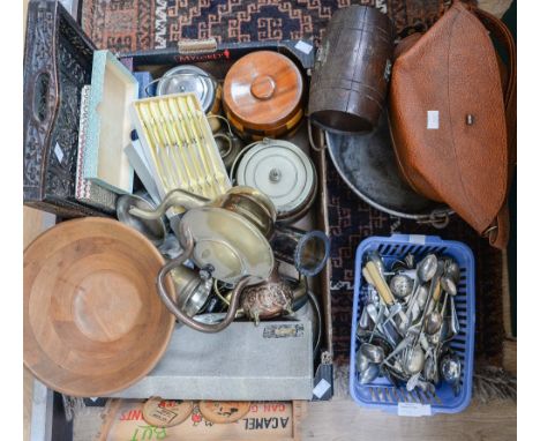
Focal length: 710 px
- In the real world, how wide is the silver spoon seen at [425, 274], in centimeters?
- Roughly 3.2 cm.
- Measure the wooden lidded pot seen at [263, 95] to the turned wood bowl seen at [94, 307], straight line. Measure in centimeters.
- Around 48.1 cm, point to point.
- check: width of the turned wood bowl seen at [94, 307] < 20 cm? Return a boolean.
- False
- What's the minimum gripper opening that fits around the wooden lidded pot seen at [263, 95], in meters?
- Just about 0.143 m.
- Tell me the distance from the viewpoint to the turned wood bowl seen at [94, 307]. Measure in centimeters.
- Its depth is about 121.8 cm.
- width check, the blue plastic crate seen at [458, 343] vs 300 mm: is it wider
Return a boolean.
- False
